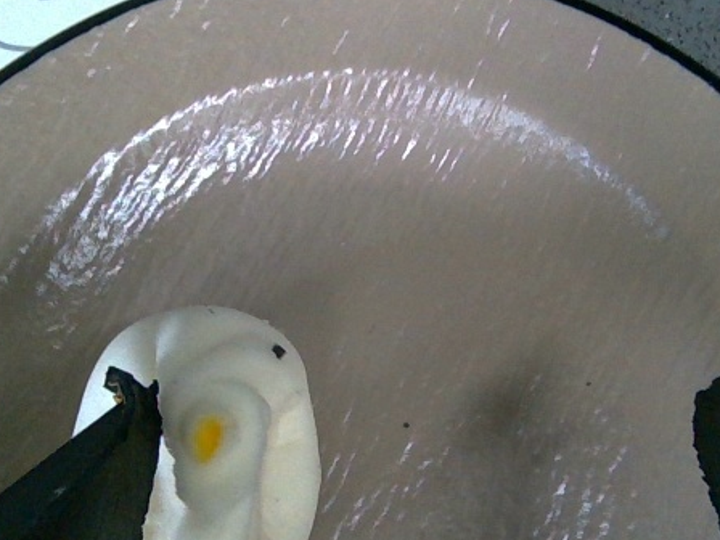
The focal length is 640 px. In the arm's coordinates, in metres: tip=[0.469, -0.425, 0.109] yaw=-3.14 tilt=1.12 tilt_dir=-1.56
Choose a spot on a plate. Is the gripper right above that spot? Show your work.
Plate: at (513, 224)
Where the gripper would land: (407, 484)
Error right in the picture ≈ 0.027 m
Error up in the picture ≈ 0.061 m
Picture right, in the arm's axes = (cos(yaw), sin(yaw)) = (cos(-3.14), sin(-3.14)) = (-1.000, -0.002)
Picture up, in the arm's axes = (-sin(yaw), cos(yaw)) = (0.002, -1.000)
Move = error right * picture right + error up * picture up = 0.027 * (-1.000, -0.002) + 0.061 * (0.002, -1.000) = (-0.027, -0.061) m
Target = tip + move = (0.469, -0.425) + (-0.027, -0.061) = (0.442, -0.486) m
Distance to move = sqrt((-0.027)^2 + (-0.061)^2) = 0.067 m
Lined up (within 0.02 m)? 0.067 >= 0.02, so no
